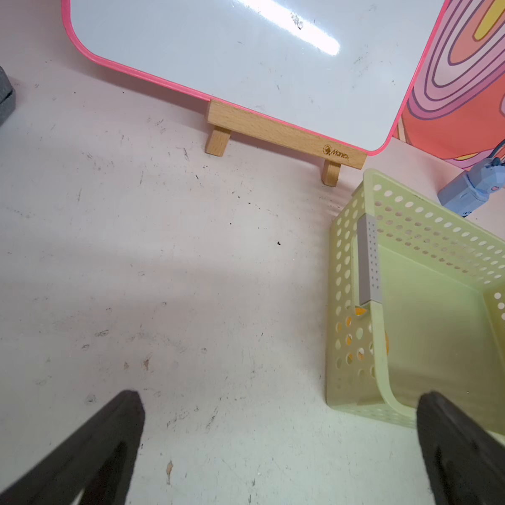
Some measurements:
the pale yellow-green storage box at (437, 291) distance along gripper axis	24.7 cm.
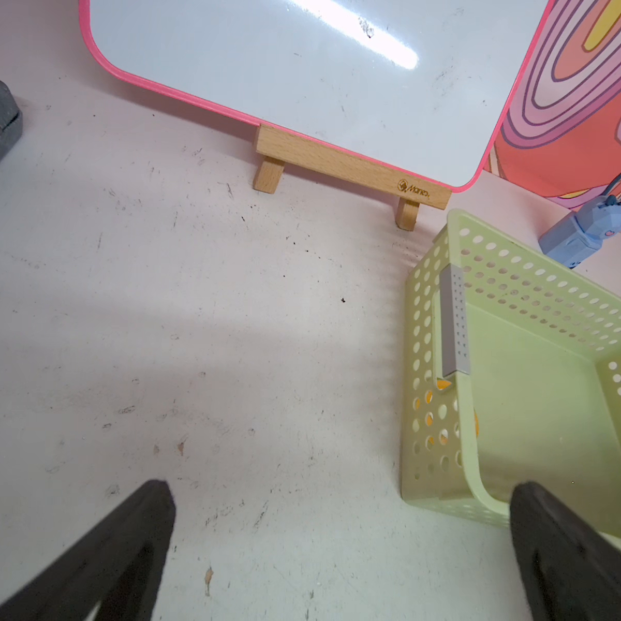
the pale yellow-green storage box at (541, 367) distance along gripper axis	23.9 cm.
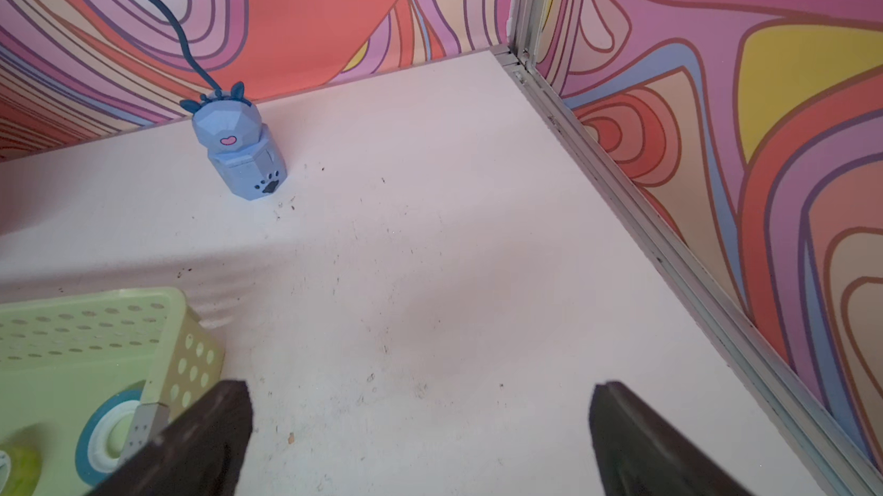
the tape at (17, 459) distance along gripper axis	7.6 cm.
